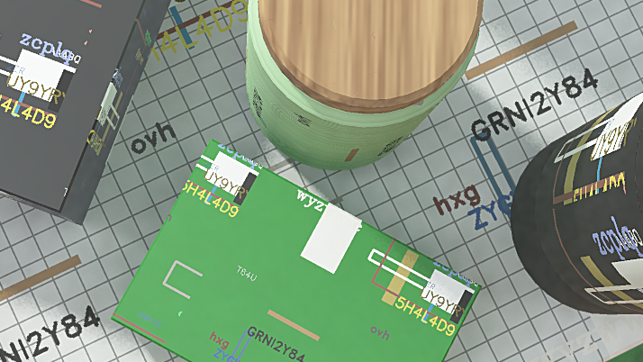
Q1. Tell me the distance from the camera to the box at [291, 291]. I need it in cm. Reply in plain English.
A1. Estimated at 42.3 centimetres.

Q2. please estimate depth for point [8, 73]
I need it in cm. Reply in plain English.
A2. 41.0 centimetres or so.

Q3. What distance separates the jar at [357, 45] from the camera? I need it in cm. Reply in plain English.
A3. About 34.3 centimetres.

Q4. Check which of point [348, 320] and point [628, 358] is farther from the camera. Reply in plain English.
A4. Point [628, 358] is the more distant one.

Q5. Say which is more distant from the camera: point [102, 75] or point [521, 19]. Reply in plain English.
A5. Farther: point [521, 19]

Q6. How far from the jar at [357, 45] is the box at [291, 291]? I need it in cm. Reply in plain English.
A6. It comes to 11.5 centimetres.

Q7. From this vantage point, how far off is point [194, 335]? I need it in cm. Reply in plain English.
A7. That's 41.9 centimetres.

